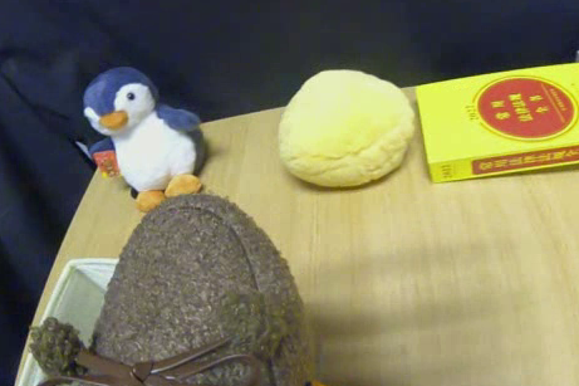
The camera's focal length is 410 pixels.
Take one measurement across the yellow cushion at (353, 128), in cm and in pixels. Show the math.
Real span ≈ 16.8 cm
Edges: (278, 128), (417, 128)
Span in pixels = 417 - 278 = 139 px
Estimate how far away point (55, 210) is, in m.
0.953
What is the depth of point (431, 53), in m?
0.619
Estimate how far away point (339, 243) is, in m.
0.480
